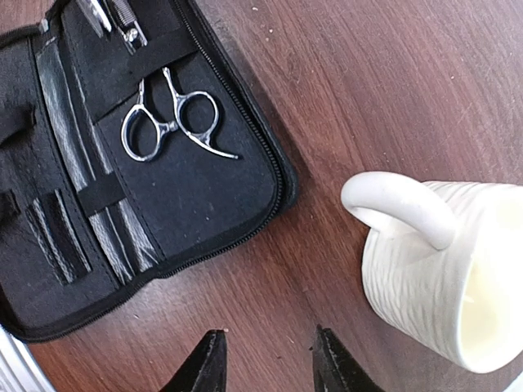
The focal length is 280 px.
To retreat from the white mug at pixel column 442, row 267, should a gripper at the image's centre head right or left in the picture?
left

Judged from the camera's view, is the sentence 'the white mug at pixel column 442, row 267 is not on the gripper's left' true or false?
true

